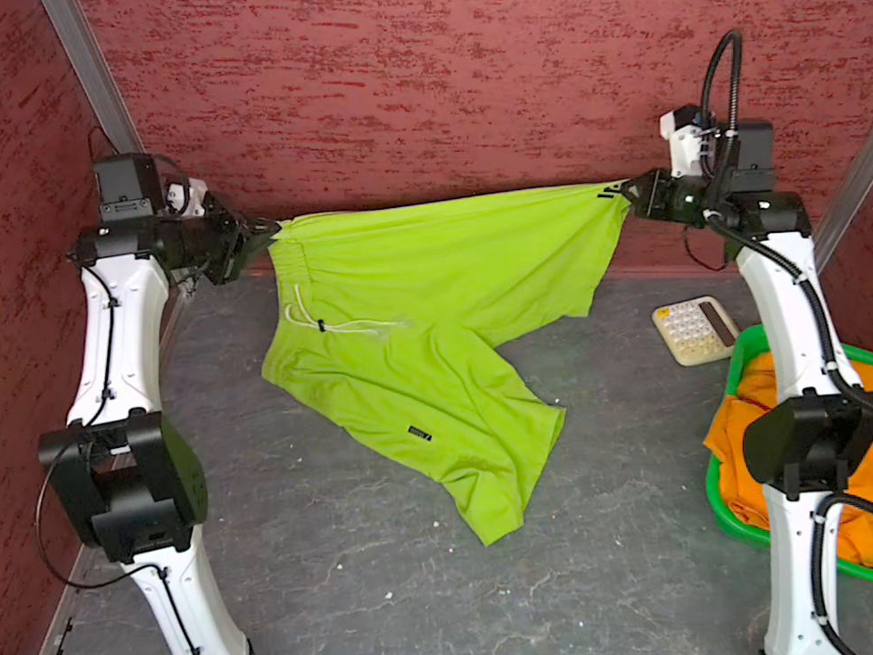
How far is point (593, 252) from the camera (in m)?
1.019
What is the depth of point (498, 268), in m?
0.981
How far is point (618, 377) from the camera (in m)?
1.098
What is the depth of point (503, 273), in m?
1.002
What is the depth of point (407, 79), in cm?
97.3
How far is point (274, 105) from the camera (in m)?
1.008
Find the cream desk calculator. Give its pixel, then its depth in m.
(696, 331), 1.139 m
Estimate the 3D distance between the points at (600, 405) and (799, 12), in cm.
64.1
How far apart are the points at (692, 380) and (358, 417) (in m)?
0.566
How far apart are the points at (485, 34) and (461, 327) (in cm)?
43.5
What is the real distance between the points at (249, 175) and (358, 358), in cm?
37.9
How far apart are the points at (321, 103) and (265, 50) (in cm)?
10.7
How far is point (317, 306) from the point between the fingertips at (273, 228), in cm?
16.7
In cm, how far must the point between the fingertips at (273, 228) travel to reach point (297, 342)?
22.7
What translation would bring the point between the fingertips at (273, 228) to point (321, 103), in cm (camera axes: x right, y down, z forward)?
3.5, -21.5, 13.1
